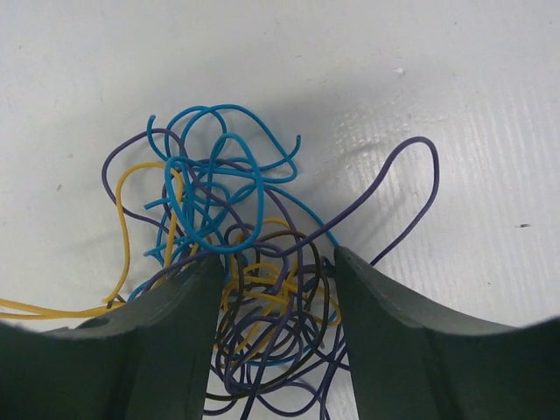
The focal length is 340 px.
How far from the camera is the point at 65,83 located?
15.2 centimetres

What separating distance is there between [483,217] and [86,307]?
0.606 ft

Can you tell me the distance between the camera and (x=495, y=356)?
4.5cm

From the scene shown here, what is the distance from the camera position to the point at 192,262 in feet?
0.41

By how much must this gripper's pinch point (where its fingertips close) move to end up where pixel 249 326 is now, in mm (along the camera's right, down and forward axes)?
(-13, 33, 3)

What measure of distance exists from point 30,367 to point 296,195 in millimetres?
116

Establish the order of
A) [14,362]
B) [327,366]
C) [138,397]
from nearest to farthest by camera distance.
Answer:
[14,362] → [138,397] → [327,366]

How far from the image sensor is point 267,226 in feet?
0.49

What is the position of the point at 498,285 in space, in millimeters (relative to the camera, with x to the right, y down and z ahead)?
(92, 30, 143)

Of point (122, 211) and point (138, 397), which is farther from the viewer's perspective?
point (122, 211)

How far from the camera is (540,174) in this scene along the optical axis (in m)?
0.14

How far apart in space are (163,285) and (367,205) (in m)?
0.09

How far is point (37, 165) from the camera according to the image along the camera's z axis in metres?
0.16

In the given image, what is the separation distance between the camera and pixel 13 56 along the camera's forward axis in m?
0.15

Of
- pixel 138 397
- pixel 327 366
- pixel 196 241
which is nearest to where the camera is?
pixel 138 397

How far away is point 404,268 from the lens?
0.15m

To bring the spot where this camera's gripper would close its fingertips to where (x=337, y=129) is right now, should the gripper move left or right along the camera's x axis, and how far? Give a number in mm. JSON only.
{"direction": "right", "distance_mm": 25}

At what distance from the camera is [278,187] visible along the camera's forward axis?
14.8 centimetres

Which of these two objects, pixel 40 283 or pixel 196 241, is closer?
pixel 196 241

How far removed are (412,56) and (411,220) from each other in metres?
0.07

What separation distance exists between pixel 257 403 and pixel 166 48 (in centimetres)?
16.6

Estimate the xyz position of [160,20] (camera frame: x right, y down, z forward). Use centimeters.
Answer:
(-5.1, -8.3, 14.5)

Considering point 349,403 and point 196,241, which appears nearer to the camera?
point 196,241

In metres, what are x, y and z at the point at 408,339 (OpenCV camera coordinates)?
(0.025, 0.025, 0.067)

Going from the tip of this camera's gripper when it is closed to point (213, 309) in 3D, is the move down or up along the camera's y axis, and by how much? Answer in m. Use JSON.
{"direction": "down", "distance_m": 0.019}

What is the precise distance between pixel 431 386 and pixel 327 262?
0.09m

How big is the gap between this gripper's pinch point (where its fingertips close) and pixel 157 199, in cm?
5.9
